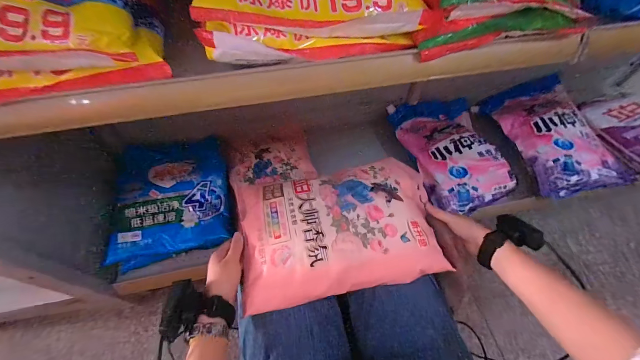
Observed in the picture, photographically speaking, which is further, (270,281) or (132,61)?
(270,281)

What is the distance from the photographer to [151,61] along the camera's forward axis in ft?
1.036

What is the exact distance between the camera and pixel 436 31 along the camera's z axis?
36.0cm

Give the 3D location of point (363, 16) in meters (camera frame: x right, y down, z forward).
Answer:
(0.054, -0.203, 0.341)

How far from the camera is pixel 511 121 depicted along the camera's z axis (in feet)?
2.755

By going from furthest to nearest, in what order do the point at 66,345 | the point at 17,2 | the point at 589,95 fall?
1. the point at 589,95
2. the point at 66,345
3. the point at 17,2

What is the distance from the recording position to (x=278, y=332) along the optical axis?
403 mm

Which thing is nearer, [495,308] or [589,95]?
[495,308]

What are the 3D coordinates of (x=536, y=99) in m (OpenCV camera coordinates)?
(0.731, -0.273, 0.930)

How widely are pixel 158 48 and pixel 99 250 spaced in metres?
0.480

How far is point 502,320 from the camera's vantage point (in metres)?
0.754

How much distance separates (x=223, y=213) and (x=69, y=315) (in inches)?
18.81

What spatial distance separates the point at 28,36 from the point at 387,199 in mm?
488

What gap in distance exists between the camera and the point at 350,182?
0.497 meters

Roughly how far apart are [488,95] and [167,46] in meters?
0.983

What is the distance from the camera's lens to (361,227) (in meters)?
0.439

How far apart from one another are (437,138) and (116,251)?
2.953 feet

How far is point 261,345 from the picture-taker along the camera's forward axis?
1.299ft

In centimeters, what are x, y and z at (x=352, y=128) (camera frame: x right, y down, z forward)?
(10.2, -16.1, 85.8)

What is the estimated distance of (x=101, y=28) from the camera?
28.6 cm

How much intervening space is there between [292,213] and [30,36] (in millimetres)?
360

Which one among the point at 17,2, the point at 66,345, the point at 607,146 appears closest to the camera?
the point at 17,2

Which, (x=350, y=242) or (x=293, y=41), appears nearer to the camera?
(x=293, y=41)
